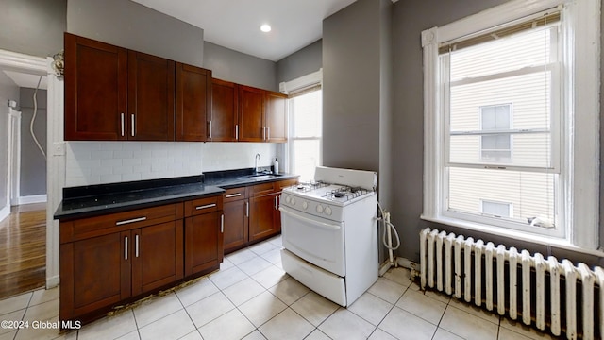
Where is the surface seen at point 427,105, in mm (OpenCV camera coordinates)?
(1272, -653, 2246)

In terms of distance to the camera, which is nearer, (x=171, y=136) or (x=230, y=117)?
(x=171, y=136)

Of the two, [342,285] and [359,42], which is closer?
[342,285]

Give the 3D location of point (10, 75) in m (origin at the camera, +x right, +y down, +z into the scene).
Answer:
(-5.22, -1.70, 3.99)

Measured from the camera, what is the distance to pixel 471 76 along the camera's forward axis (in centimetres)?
210

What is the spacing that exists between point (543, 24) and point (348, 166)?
1910 millimetres

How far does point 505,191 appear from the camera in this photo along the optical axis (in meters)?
1.96

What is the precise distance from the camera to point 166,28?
2.60 metres

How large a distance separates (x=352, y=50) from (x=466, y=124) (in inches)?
55.4

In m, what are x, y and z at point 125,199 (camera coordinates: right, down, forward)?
(-1.61, 0.27, 2.02)

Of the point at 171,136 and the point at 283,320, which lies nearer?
the point at 283,320

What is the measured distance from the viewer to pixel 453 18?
6.87 ft

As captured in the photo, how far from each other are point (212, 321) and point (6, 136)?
5687mm

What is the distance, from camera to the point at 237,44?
3.37 metres

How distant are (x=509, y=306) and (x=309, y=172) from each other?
2.64m

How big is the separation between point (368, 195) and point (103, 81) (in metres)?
2.62

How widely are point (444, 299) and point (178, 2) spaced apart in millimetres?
3976

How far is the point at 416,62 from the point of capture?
233 centimetres

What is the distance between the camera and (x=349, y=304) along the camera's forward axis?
1936 mm

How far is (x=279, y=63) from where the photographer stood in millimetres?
3975

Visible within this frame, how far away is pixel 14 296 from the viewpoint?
6.71 feet
